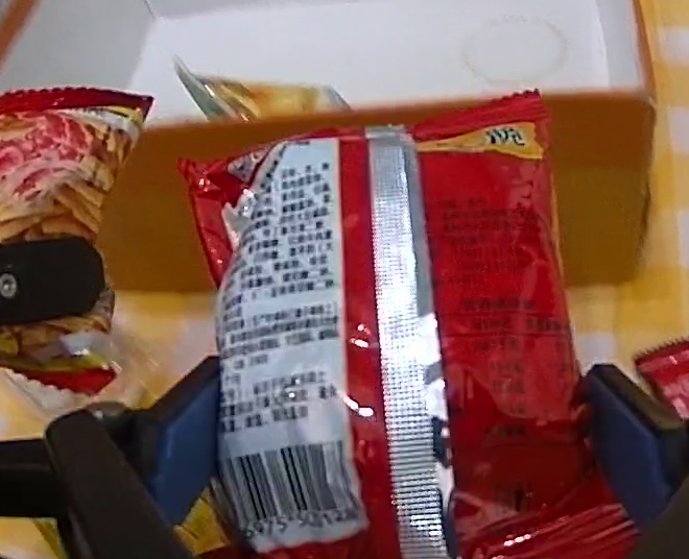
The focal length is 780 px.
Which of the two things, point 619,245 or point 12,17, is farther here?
point 12,17

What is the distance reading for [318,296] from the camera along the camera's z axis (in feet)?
0.423

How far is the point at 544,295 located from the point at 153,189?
0.205 meters

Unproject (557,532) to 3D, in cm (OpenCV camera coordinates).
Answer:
(3.4, 4.2, 11.9)

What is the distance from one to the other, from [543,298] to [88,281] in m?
0.095

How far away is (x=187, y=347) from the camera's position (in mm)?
359

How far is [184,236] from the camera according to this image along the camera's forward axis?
0.327m

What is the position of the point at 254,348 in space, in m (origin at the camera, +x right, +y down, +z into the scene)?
(-0.015, 0.011, 0.127)

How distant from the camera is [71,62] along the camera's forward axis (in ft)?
1.339

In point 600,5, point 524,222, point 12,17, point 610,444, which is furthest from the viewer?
point 600,5

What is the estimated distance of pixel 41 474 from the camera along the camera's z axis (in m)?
0.090

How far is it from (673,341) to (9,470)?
10.28 inches

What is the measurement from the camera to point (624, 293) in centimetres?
31.8

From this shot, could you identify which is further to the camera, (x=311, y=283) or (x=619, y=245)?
(x=619, y=245)

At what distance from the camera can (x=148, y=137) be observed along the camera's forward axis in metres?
0.273

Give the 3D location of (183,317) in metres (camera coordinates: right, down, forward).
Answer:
(-0.077, 0.019, 0.368)

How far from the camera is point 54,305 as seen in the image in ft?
0.507

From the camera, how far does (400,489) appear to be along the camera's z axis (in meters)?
0.114

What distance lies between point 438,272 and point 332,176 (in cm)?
2.7

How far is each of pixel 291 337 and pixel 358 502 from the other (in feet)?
0.094

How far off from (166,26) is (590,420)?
1.465ft

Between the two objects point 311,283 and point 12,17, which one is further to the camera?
point 12,17

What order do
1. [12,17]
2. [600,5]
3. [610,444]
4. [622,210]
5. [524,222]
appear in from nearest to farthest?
1. [610,444]
2. [524,222]
3. [622,210]
4. [12,17]
5. [600,5]
